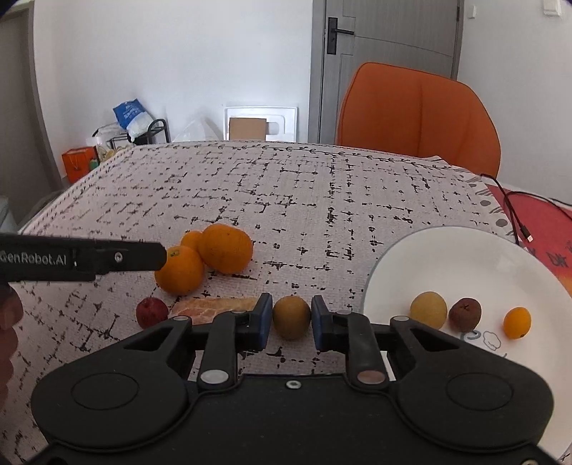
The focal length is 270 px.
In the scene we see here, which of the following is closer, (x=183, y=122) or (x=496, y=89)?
(x=496, y=89)

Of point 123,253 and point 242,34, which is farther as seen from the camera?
point 242,34

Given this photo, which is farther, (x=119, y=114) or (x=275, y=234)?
(x=119, y=114)

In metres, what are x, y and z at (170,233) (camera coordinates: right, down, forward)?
(-0.120, -0.003, 0.240)

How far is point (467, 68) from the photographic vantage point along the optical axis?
1.03 metres

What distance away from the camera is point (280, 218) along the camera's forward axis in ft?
0.86

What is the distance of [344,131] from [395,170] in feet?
0.79

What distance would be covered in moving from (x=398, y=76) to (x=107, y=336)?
76.2cm

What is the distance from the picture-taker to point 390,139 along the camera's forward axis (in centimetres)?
60.0

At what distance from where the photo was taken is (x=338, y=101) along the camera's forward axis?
142.9 cm

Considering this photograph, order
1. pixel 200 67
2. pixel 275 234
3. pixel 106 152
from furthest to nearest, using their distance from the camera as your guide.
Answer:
pixel 106 152 → pixel 200 67 → pixel 275 234

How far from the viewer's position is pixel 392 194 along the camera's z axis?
304mm

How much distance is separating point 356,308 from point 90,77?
2.45m

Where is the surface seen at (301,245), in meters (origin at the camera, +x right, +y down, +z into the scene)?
(0.007, 0.008, 0.235)

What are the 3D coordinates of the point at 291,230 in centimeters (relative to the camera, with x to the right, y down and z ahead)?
(-0.3, -0.6, 24.9)

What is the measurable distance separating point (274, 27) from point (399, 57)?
2.426ft

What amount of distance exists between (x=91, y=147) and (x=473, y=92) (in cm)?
241.6

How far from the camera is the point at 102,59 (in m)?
1.29

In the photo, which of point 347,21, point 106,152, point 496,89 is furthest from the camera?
point 106,152

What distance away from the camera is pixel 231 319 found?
0.09m

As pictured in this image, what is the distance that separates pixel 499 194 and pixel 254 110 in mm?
1505

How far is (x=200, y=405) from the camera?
4.6cm

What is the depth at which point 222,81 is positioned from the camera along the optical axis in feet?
4.70
